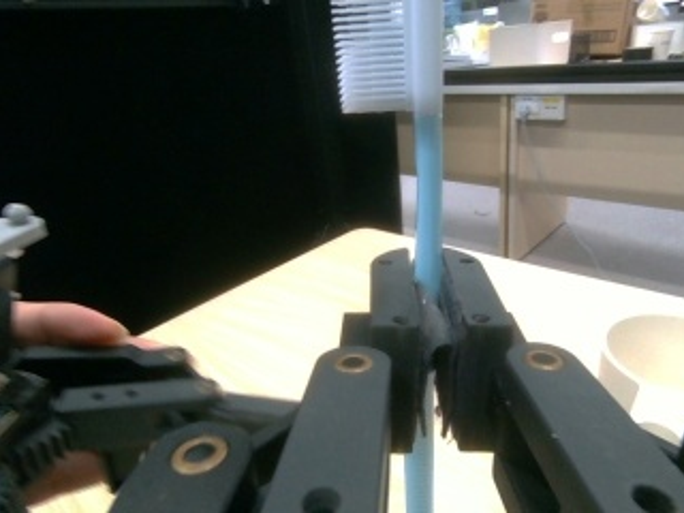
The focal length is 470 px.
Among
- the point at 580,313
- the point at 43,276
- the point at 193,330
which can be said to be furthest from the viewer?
the point at 43,276

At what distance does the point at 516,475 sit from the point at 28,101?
1332 mm

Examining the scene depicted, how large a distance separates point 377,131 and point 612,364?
1.273 metres

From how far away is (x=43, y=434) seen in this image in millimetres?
153

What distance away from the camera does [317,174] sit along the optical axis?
1.565 m

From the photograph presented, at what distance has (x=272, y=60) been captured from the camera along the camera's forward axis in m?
1.435

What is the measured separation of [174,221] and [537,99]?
1.193 m

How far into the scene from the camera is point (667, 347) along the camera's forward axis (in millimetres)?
254

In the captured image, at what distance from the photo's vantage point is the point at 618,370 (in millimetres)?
218

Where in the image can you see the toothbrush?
[422,161]

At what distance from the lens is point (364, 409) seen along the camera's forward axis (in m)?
0.061

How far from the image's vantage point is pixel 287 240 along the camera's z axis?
161.3 centimetres

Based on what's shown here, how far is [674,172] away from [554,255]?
23.92 inches

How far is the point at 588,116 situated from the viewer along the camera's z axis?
1.385 metres

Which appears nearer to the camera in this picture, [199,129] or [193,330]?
[193,330]

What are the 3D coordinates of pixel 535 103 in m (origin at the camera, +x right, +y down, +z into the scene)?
(0.638, -0.504, 1.481)

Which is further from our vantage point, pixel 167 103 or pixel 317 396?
pixel 167 103

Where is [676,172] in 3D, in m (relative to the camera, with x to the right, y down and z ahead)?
(0.978, -0.248, 1.276)
